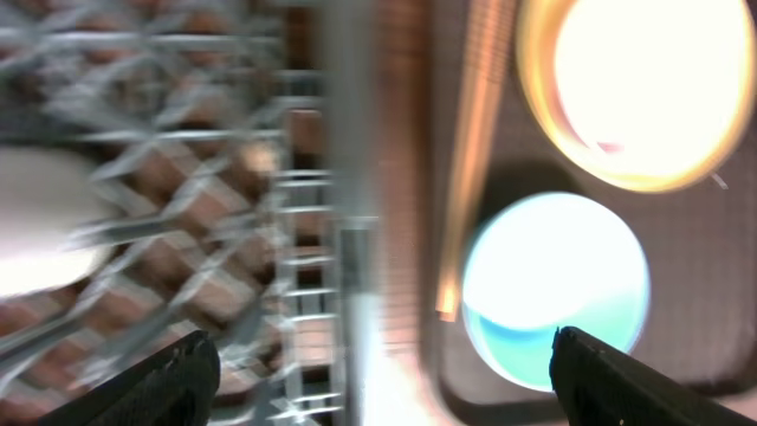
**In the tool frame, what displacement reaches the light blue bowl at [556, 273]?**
Right: 5.1 inches / down: 3.6 inches / forward: 6.4 inches.

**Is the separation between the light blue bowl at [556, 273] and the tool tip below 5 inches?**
No.

